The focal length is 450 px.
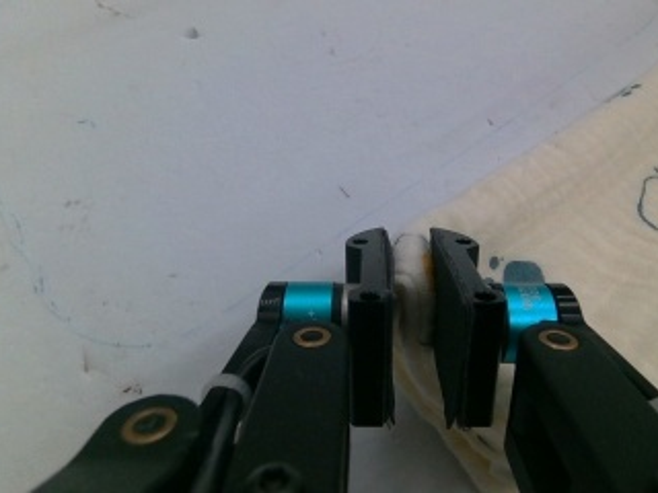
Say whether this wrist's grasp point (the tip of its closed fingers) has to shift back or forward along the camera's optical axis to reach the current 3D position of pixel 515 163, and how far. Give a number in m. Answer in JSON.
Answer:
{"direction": "forward", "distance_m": 0.020}

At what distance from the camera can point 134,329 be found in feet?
0.424

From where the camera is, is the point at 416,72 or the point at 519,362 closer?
the point at 519,362

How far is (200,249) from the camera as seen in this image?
0.142 meters

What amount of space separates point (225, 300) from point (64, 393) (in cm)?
4.6

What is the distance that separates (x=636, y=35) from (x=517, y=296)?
19.3cm

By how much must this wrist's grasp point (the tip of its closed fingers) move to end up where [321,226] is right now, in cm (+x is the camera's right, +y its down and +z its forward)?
(-2.1, -1.4, 3.2)

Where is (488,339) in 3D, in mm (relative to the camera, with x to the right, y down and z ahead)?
(27, 16, 73)

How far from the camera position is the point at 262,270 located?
0.138 metres

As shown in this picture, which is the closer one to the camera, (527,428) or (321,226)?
(527,428)

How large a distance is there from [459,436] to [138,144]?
14.0 centimetres

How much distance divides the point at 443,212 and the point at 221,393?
0.079 metres

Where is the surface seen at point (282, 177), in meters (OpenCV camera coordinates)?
(-0.015, -0.024, 0.155)

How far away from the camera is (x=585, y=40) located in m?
0.192

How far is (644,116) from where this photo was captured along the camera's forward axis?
140 mm

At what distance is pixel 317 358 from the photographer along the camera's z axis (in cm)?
6.5

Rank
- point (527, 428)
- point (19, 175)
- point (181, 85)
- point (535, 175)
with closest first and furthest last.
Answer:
1. point (527, 428)
2. point (535, 175)
3. point (19, 175)
4. point (181, 85)

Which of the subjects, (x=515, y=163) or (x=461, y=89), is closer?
(x=515, y=163)

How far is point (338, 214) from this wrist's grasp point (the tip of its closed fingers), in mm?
42

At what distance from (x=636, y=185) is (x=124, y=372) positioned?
0.151 metres

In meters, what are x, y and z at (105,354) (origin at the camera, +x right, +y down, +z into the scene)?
(-0.060, 0.029, 0.126)

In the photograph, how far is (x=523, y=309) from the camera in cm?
7.5

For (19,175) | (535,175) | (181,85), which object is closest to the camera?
(535,175)

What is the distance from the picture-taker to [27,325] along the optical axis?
0.131 meters

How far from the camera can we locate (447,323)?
0.084 m

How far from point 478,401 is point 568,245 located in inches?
2.11

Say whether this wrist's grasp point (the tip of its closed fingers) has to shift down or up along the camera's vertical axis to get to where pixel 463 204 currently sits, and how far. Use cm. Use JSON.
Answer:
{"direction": "up", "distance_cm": 1.9}
